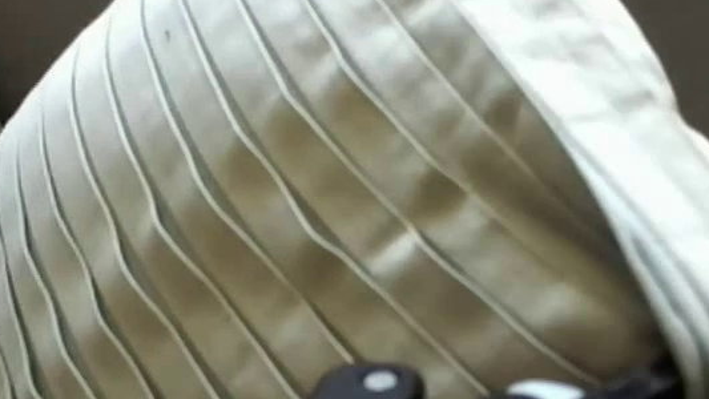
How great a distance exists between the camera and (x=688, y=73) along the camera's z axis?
610mm

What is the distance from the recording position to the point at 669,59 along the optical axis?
600mm

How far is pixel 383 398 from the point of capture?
131mm

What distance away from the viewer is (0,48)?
0.620 m
